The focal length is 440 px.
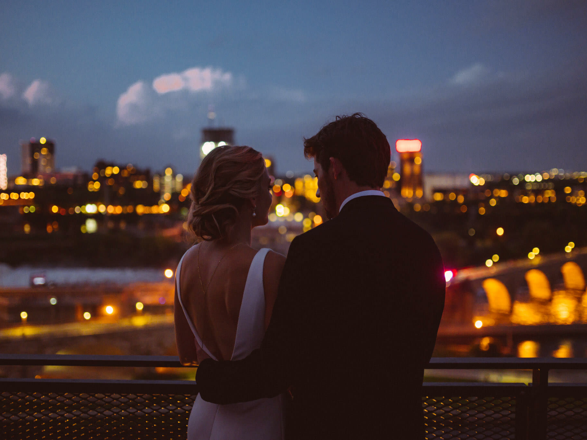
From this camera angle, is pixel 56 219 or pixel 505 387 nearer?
pixel 505 387

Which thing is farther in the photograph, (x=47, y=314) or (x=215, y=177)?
(x=47, y=314)

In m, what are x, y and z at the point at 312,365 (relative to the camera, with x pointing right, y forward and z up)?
(0.06, 1.31, -0.43)

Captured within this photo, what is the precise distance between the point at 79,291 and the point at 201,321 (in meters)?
31.2

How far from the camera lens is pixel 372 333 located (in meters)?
1.27

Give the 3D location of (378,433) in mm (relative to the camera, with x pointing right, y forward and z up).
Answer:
(252, 1307, -632)

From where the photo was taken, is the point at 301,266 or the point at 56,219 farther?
the point at 56,219

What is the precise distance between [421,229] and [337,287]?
0.32 m

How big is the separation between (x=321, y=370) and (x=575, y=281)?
47339mm

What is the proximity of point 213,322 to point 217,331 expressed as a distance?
0.11ft

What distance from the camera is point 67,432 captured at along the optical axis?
229cm

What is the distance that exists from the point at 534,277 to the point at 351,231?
1661 inches

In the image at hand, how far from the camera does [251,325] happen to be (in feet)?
4.65

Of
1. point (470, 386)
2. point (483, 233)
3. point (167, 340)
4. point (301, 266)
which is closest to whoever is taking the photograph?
point (301, 266)

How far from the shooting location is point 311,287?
4.09 feet

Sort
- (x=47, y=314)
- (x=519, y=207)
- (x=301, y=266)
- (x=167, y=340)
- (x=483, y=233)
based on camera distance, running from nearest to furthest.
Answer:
(x=301, y=266) < (x=167, y=340) < (x=47, y=314) < (x=483, y=233) < (x=519, y=207)

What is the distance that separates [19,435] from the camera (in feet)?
7.53

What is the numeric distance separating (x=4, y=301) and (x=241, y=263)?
31769mm

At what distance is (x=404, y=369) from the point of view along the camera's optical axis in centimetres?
132

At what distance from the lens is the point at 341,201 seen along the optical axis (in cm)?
140

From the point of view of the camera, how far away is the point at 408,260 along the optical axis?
1.29 metres

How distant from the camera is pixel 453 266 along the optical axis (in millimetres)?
43525

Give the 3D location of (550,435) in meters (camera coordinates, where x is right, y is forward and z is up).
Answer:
(1.31, 2.26, -1.10)
